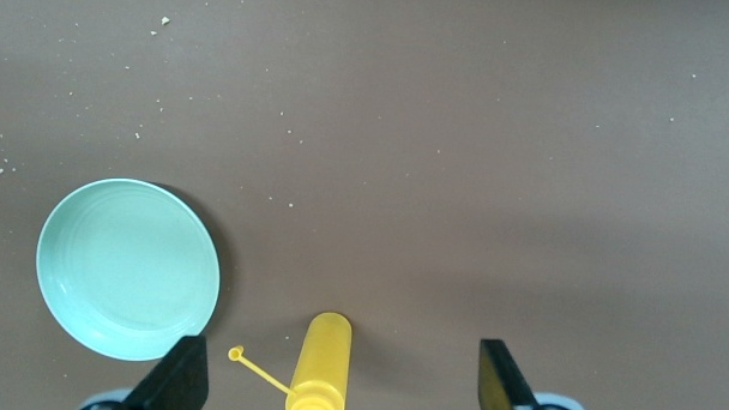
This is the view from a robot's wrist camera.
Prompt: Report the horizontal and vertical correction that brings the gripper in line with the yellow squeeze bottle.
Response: 1.4 inches left; 5.4 inches down

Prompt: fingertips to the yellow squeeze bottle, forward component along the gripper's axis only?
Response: 7.1 inches

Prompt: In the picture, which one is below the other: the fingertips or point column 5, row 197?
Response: the fingertips

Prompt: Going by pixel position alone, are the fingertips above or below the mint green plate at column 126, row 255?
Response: below

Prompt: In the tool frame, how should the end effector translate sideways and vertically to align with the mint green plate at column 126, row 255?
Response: 10.3 inches left; 2.4 inches down

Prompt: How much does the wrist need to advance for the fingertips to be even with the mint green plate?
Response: 13.3 inches

